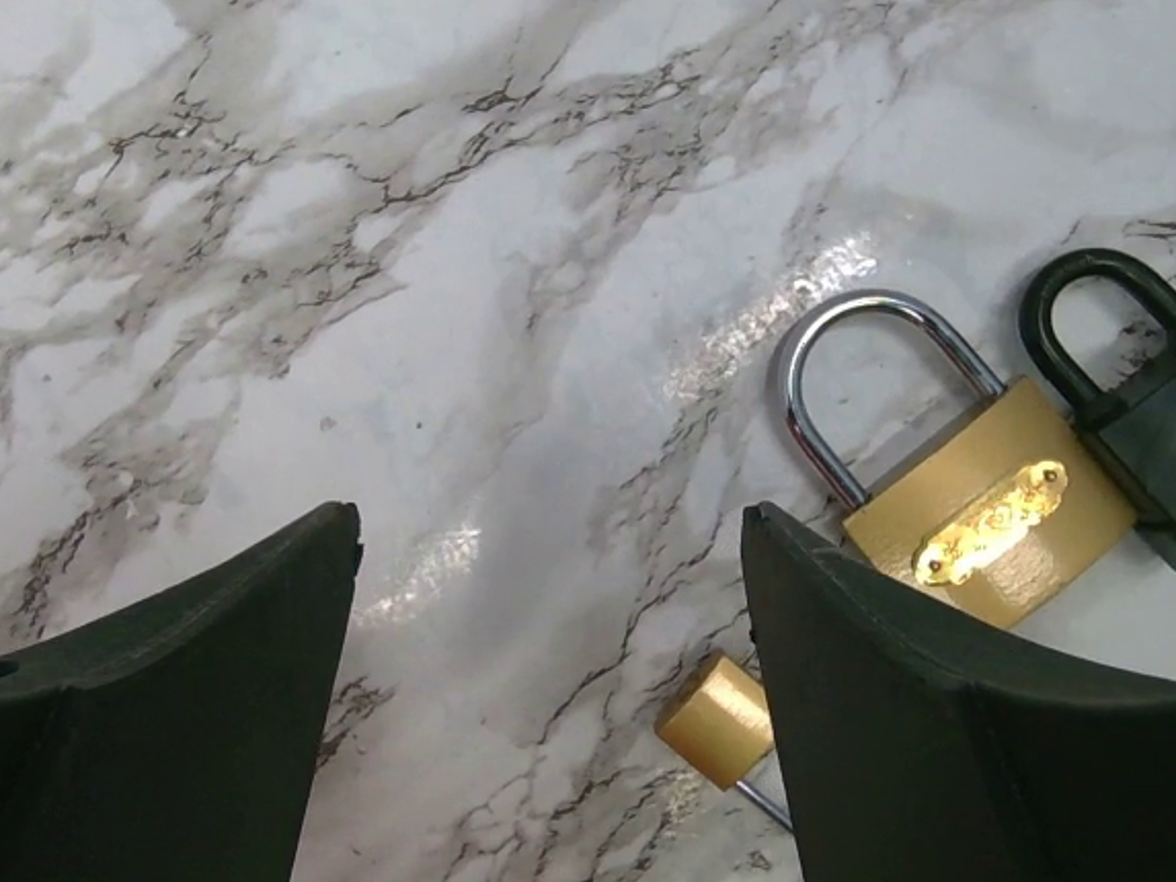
Would you mind estimating how wide the brass padlock at [1008, 509] is, in m? Digits only. -> 0.063
Along its longest axis, how long is the brass padlock at [1008, 509], in m? Digits only. -> 0.100
how far away is the black padlock at [1158, 431] from the brass padlock at [1008, 509]
In m, please. Digits only. -> 0.042
Distance of the brass padlock at [1008, 509] from the lens, in m? Digits only. -> 0.216
